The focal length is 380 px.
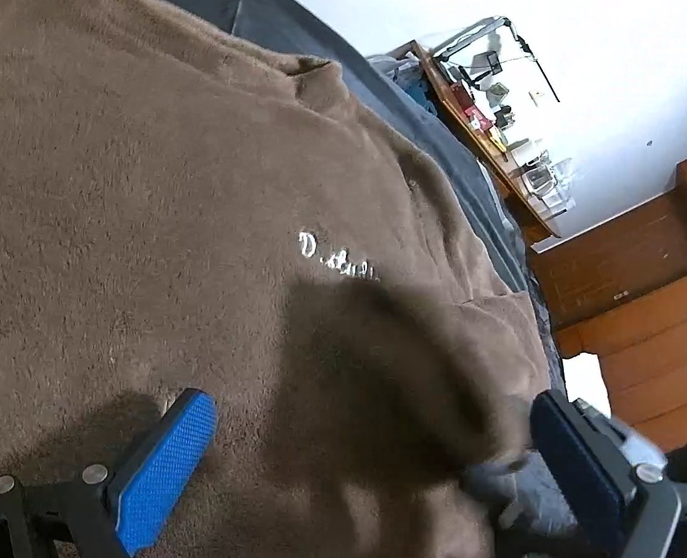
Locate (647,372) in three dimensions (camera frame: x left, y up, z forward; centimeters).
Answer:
(-241.1, -76.3, 222.7)

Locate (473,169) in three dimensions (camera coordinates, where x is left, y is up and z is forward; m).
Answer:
(-0.229, 0.195, 0.622)

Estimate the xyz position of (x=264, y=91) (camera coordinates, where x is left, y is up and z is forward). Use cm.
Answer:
(5.5, 12.6, 22.9)

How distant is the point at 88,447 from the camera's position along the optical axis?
9.3cm

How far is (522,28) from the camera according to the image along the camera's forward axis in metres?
1.399

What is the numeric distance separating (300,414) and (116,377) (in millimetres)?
83

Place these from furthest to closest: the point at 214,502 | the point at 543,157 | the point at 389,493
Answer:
1. the point at 543,157
2. the point at 389,493
3. the point at 214,502

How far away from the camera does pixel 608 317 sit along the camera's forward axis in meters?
2.726

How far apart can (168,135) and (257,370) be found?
120 mm

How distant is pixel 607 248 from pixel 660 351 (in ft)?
4.329

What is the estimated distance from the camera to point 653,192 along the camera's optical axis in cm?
286.9

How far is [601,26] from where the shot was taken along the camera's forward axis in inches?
51.67

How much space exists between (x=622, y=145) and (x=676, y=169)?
109.8 cm

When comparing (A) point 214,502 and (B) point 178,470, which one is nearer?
(B) point 178,470

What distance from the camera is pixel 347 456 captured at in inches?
6.69

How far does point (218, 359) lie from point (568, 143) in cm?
284.0

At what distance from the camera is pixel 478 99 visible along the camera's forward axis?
1571 mm

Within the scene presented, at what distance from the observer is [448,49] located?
152.3 cm

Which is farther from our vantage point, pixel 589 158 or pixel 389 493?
pixel 589 158

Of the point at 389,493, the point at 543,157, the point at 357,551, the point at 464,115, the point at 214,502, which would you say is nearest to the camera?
the point at 214,502

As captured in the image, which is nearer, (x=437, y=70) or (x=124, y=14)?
(x=124, y=14)

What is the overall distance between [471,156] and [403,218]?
434 mm

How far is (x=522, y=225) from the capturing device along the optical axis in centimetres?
227.9
